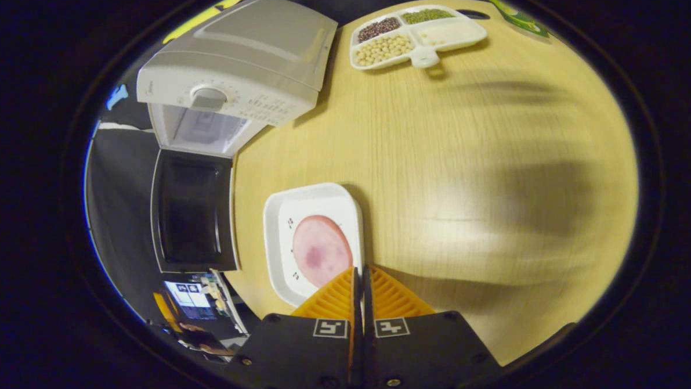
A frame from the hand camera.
(1) Where along the depth axis is the point at [306, 59], counting from the camera?
Solution: Approx. 163 millimetres.
(2) Where along the depth axis is the point at [477, 143], counting from the camera?
Solution: Approx. 92 millimetres.
(3) Where along the depth axis is the point at [299, 118], counting from the camera?
Solution: Approx. 233 millimetres.
(4) Where along the depth axis is the point at [396, 289], counting from the camera?
Solution: Approx. 102 millimetres.
(5) Where along the depth axis is the point at [294, 257], counting from the camera?
Solution: Approx. 197 millimetres.
(6) Where along the depth axis is the point at [444, 64], counting from the camera?
Solution: Approx. 99 millimetres.
(7) If I'm looking through this camera, how far away is the point at [389, 209]?
Solution: Approx. 135 millimetres.
